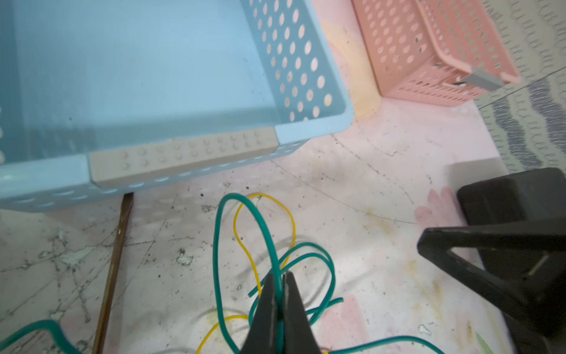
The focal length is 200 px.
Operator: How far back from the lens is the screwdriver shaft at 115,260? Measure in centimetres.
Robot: The screwdriver shaft at 115,260 lies at roughly 12.9 centimetres from the camera.
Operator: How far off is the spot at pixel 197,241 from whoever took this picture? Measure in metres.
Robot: In camera coordinates, the spot at pixel 197,241 has a depth of 0.154 metres.
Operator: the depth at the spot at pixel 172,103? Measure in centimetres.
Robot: The camera is separated from the spot at pixel 172,103 by 17.4 centimetres.
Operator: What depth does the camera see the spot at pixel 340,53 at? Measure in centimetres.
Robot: Looking through the camera, the spot at pixel 340,53 is about 28.8 centimetres away.
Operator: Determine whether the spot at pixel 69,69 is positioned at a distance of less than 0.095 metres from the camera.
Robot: Nope.
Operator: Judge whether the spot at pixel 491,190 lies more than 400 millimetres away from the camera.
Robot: Nope.
